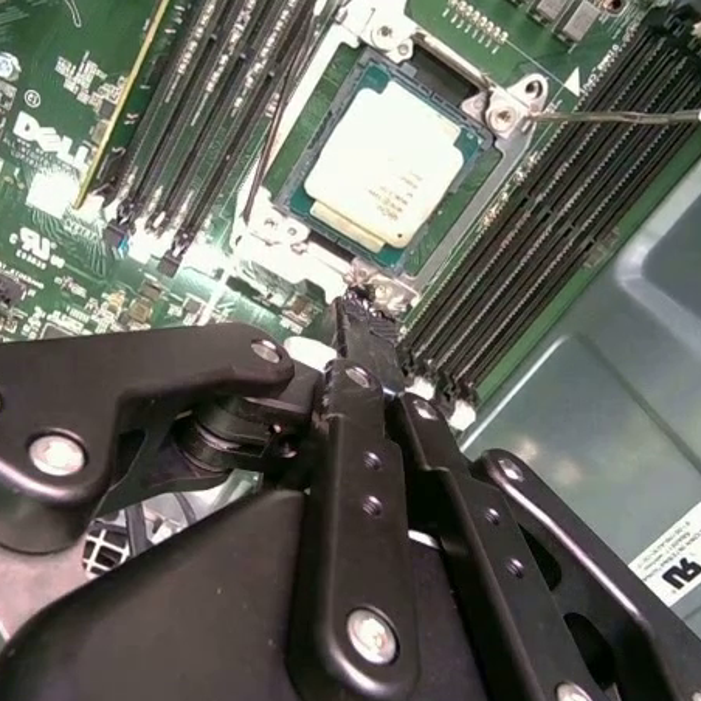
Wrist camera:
Where along the depth axis is the green circuit board at pixel column 50, row 93, counting from the camera?
198 mm.

Give your best guess for how wide the cpu at pixel column 385, row 162 is.
43 mm.

Depth estimate for the cpu at pixel column 385, row 162, please.
202 mm.

